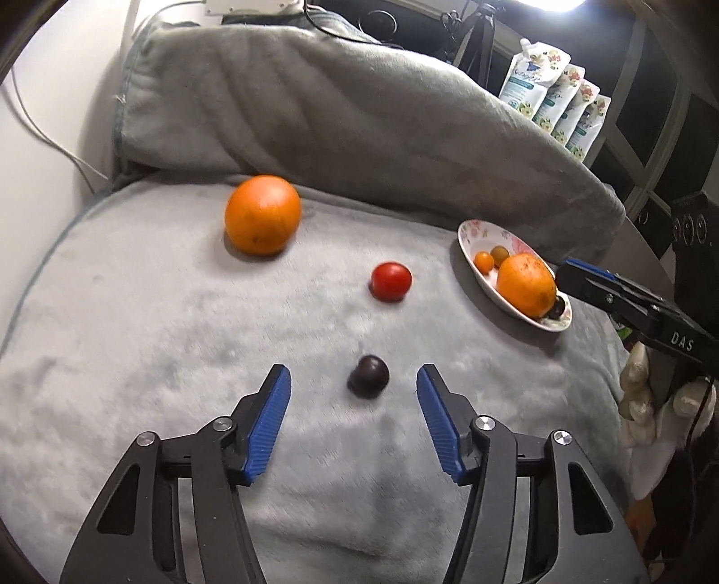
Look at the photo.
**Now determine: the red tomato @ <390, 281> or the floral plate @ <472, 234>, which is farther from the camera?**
The floral plate is further.

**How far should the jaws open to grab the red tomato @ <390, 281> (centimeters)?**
Best guess: 3.3 cm.

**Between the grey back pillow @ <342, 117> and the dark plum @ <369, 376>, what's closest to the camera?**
The dark plum is the nearer one.

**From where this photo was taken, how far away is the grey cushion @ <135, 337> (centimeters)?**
13.6 cm.

